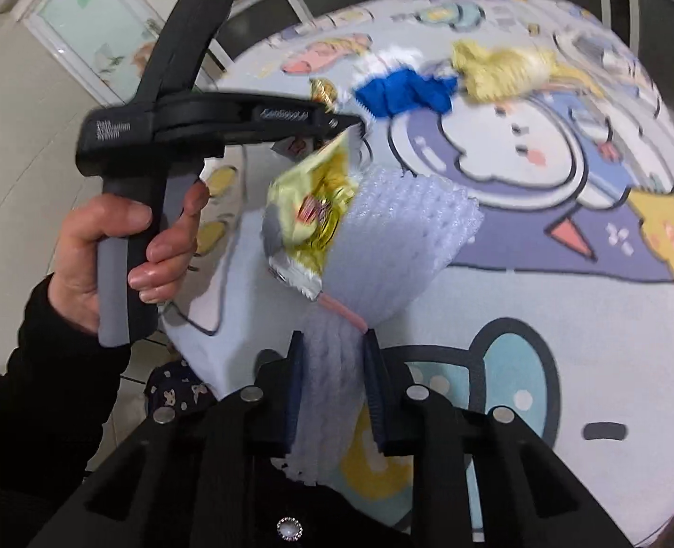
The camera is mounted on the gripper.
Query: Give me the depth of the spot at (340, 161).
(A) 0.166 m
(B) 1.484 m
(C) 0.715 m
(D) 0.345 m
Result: (A) 0.166 m
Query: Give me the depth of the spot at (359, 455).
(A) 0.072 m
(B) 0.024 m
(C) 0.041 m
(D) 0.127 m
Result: (D) 0.127 m
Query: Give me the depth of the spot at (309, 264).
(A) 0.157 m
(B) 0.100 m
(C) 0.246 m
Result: (A) 0.157 m
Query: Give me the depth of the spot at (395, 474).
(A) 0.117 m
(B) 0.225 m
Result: (A) 0.117 m
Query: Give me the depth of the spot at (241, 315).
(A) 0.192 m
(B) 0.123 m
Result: (A) 0.192 m
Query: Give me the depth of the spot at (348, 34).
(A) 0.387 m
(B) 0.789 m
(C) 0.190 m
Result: (A) 0.387 m
